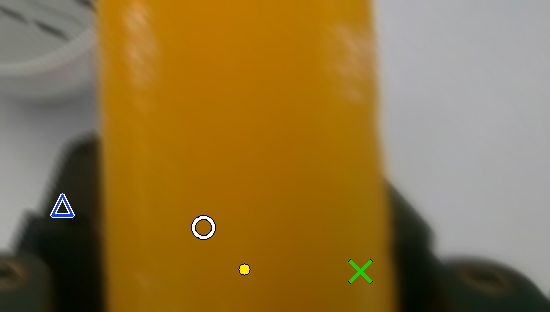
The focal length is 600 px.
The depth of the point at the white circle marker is 7 cm.
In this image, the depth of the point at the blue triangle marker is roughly 9 cm.
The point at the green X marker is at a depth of 8 cm.
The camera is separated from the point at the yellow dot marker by 7 cm.
